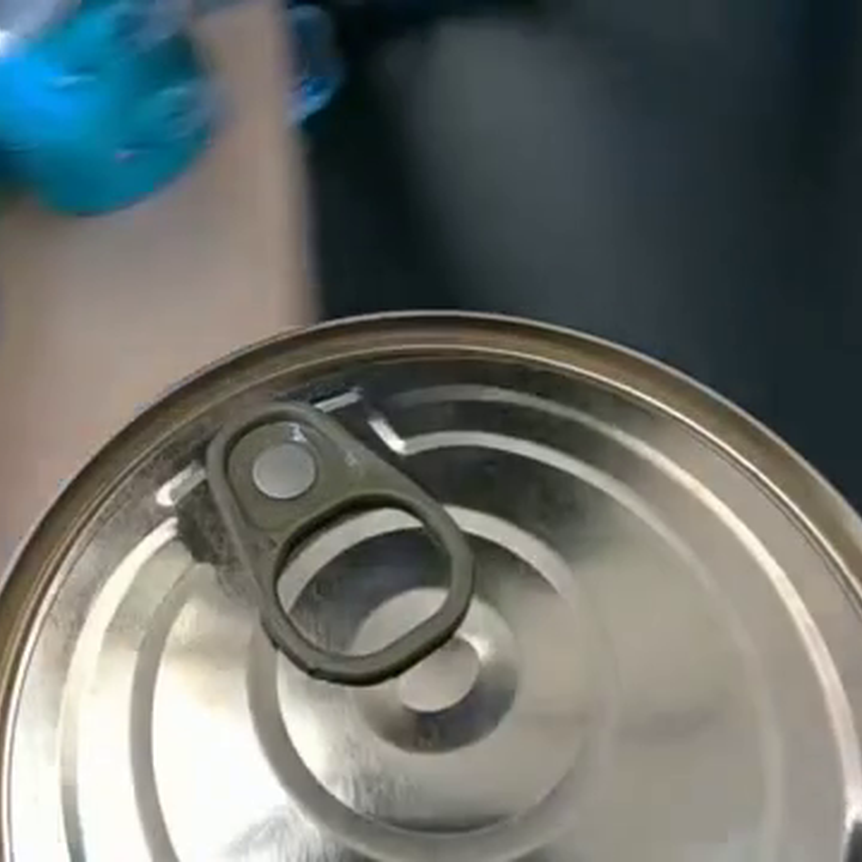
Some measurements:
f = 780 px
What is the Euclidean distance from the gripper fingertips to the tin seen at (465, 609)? 0.035 m
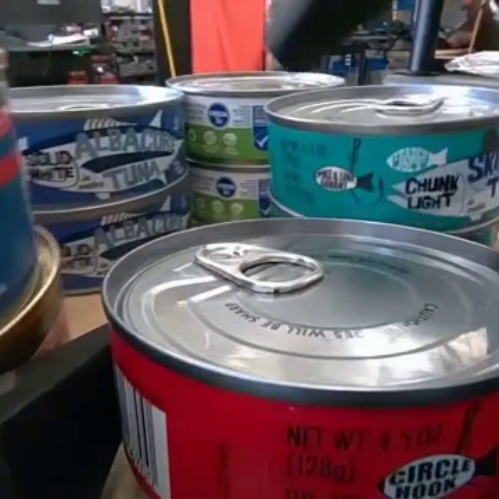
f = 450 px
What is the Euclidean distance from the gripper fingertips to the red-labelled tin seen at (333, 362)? 0.044 m
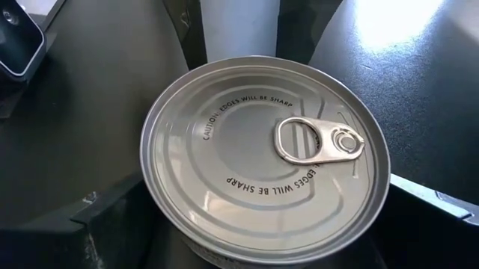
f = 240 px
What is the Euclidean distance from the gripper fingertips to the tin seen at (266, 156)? 0.027 m
